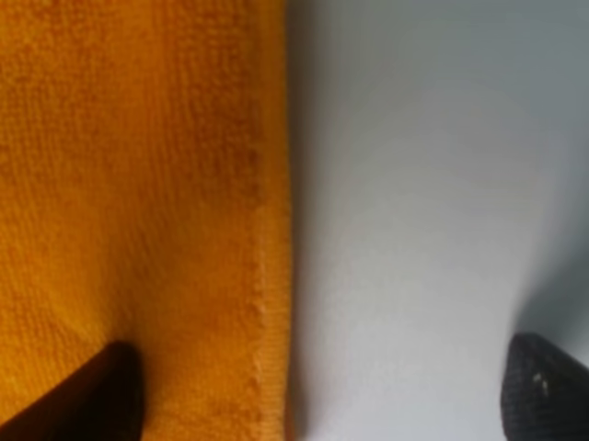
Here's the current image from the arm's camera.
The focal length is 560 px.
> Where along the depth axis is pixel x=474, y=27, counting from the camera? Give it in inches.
4 in
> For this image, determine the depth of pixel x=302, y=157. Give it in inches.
4 in
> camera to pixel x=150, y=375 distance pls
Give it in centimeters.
11 cm
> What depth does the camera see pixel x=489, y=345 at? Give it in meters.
0.11 m
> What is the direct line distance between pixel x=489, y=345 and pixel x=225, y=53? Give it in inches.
3 in
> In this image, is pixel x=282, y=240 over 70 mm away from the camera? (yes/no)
yes
